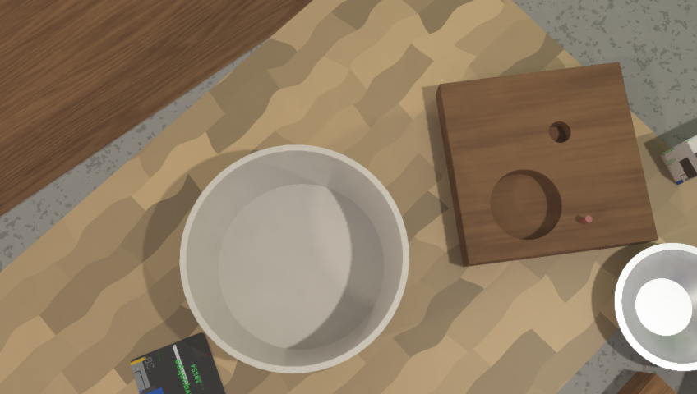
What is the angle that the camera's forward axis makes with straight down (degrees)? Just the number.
11

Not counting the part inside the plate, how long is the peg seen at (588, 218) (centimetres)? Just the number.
1.0

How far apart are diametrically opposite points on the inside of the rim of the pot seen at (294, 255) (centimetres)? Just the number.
13.2

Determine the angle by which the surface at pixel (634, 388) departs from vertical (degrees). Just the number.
0

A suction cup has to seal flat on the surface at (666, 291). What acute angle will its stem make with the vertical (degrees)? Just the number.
0

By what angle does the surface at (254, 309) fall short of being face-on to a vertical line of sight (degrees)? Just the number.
0

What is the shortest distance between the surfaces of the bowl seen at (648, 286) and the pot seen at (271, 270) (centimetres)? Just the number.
14.4

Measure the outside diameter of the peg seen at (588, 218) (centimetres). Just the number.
0.5

